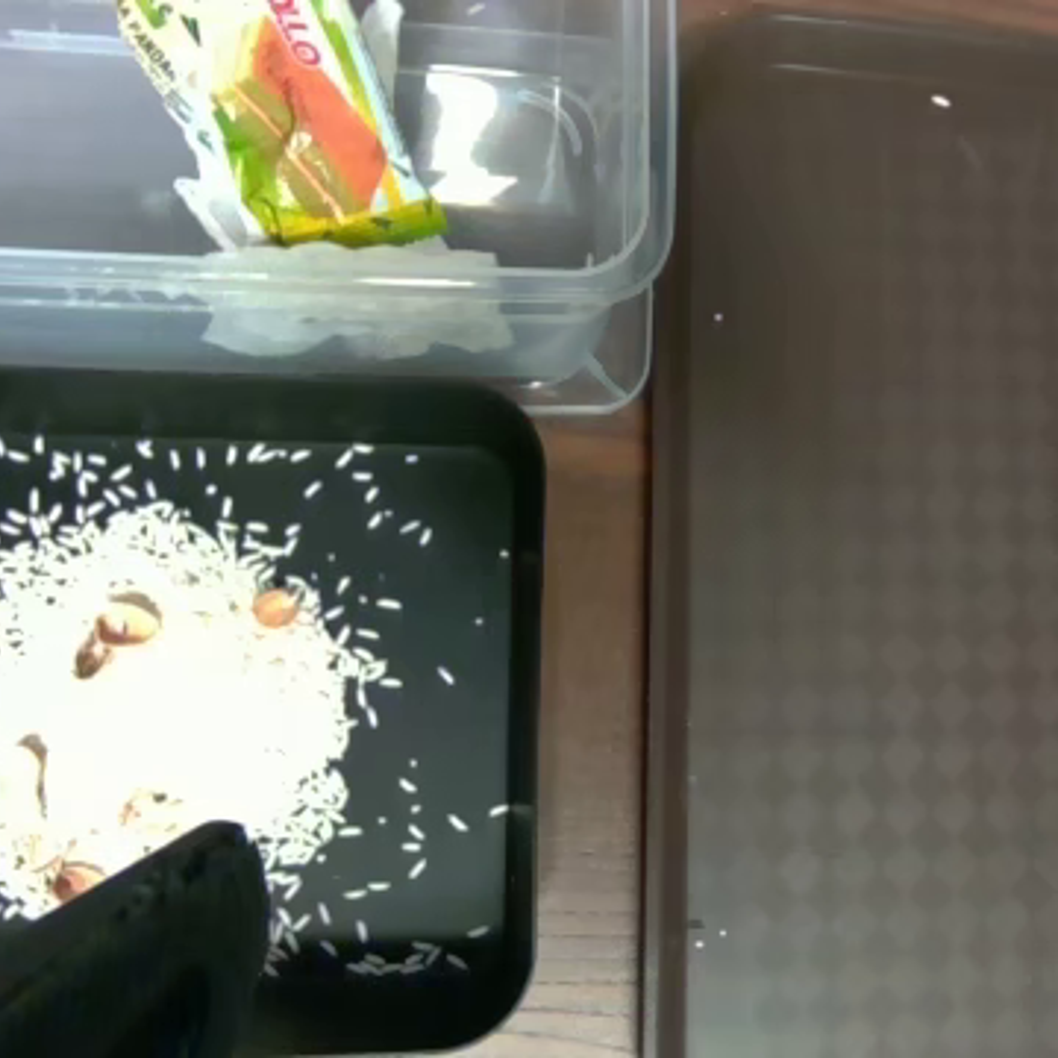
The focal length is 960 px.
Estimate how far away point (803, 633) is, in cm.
32.4
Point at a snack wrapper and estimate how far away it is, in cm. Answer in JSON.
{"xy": [257, 63], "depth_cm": 25.0}
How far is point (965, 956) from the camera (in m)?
0.312
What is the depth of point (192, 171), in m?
0.325
